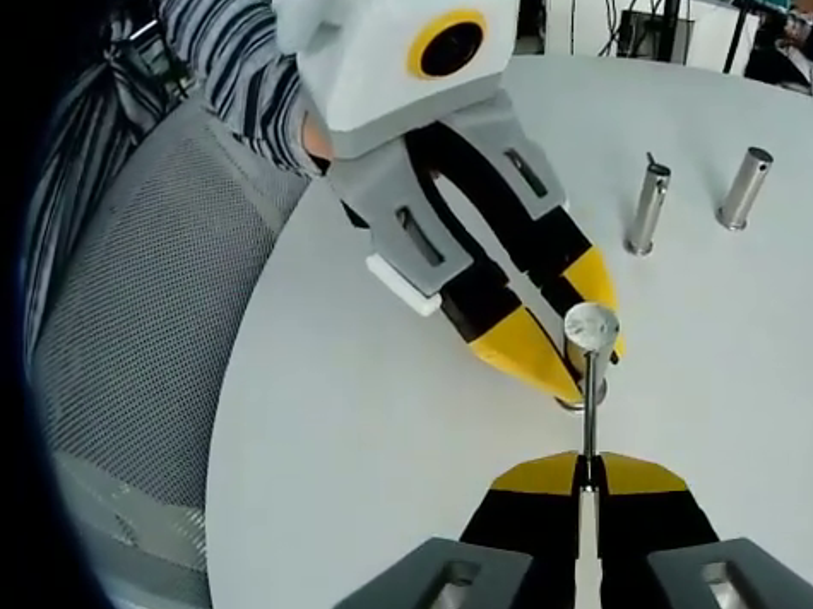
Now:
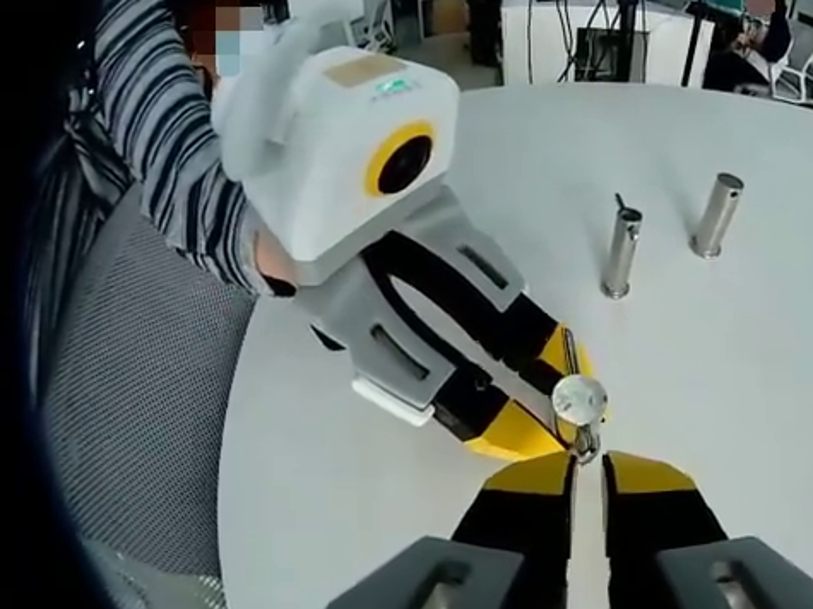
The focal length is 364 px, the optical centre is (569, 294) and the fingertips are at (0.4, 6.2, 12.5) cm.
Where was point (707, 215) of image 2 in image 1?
[735, 188]
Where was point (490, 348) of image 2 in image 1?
[516, 256]
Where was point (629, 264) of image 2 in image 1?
[654, 222]
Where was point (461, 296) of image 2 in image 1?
[496, 197]
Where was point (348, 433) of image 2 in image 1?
[362, 347]
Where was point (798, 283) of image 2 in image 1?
out of view
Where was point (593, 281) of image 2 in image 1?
[617, 236]
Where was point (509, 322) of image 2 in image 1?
[539, 232]
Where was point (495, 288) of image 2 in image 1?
[533, 195]
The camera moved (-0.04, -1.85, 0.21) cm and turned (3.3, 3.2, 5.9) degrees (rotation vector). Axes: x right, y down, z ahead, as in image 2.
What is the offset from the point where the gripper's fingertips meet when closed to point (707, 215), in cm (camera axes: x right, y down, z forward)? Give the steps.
In image 1: (735, 188)
Lens distortion: too large to triangulate
Estimated depth ≈ 24.1 cm
Right of the camera ≈ 9.8 cm
Down from the camera ≈ -5.7 cm
From the fingertips = (right, down, depth) - fingertips = (9.8, -5.7, 24.1) - (0.4, 6.2, 12.5) = (9.4, -11.9, 11.6) cm
Would the fingertips close on that exact spot? no
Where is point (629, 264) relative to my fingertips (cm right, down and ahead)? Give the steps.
In image 1: (654, 222)
Lens distortion: too large to triangulate
Estimated depth ≈ 21.1 cm
Right of the camera = (x - centre x) * depth / focal length = (629 - 569) * 21.1 / 364 = 3.5 cm
Down from the camera = (y - centre y) * depth / focal length = (264 - 294) * 21.1 / 364 = -1.7 cm
From the fingertips = (right, down, depth) - fingertips = (3.5, -1.7, 21.1) - (0.4, 6.2, 12.5) = (3.1, -7.9, 8.6) cm
Would the fingertips close on that exact spot? no
